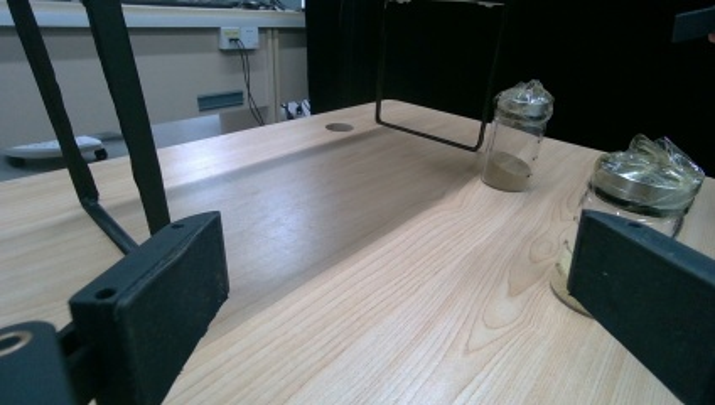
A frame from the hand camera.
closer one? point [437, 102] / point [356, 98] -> Point [437, 102]
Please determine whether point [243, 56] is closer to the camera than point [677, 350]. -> No
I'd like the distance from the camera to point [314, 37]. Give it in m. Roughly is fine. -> About 1.8 m
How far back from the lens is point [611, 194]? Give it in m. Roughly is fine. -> About 0.3 m
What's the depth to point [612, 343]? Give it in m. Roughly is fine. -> About 0.3 m
